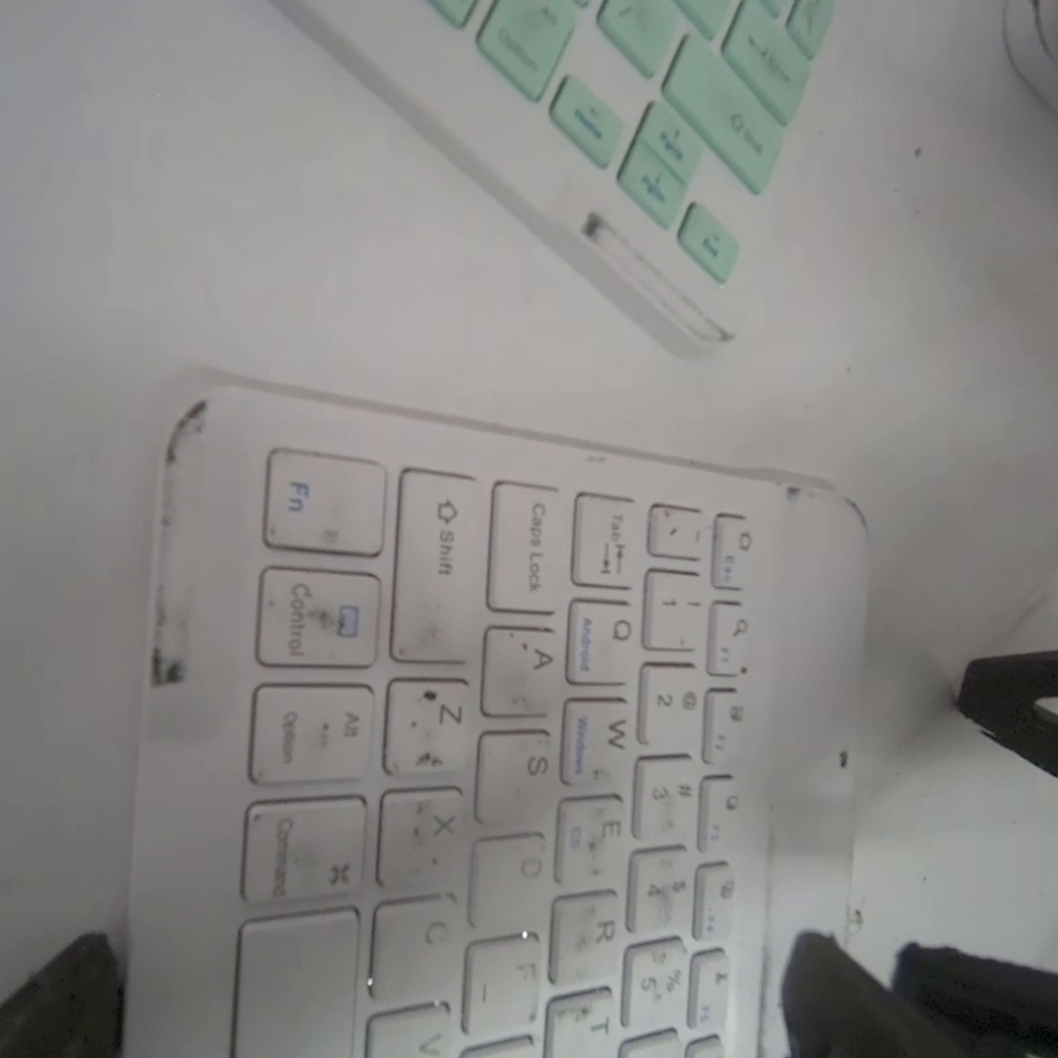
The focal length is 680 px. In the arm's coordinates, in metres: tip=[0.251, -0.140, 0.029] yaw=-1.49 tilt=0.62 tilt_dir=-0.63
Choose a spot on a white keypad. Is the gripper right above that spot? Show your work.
White keypad: at (325, 494)
Going straight down, the gripper lands at: (416, 926)
Gap right in the image ~ -0.015 m
Gap up in the image ~ 0.063 m
Image right, in the arm's axes = (cos(yaw), sin(yaw)) = (cos(-1.49), sin(-1.49)) = (0.081, -0.997)
Image up, in the arm's axes = (-sin(yaw), cos(yaw)) = (0.997, 0.081)
Move = gap right * image right + gap up * image up = -0.015 * (0.081, -0.997) + 0.063 * (0.997, 0.081) = (0.062, 0.020) m
Goal = tip + move = (0.251, -0.140) + (0.062, 0.020) = (0.313, -0.120) m
Length of the move = sqrt(0.062**2 + 0.020**2) = 0.065 m
Lined up (within 0.02 m)? 0.065 >= 0.02, so no
